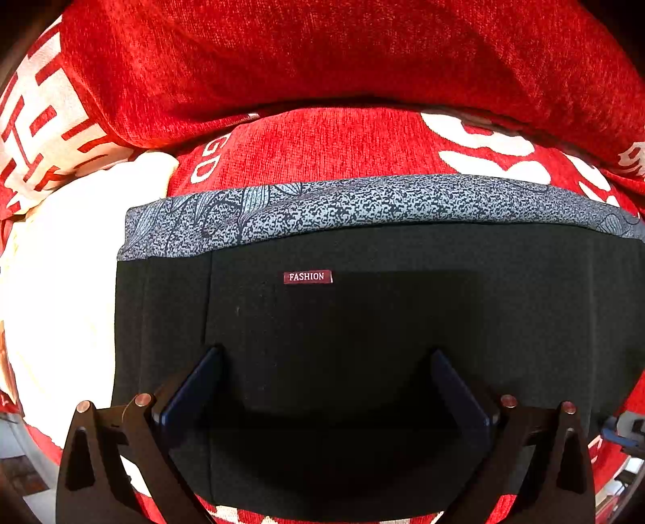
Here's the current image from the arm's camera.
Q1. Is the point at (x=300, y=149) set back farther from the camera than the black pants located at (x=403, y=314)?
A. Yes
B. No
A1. A.

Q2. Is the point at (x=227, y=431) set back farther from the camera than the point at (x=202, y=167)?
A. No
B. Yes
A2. A.

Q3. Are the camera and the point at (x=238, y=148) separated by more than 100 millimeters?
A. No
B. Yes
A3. B.

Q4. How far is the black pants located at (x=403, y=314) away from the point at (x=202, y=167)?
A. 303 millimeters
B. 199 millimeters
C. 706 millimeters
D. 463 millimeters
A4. B.

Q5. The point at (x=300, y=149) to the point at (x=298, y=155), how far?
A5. 6 millimeters.

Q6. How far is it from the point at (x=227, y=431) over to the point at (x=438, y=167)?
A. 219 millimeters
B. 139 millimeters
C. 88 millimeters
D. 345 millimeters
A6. A.

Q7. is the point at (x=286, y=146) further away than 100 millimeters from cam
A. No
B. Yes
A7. B.

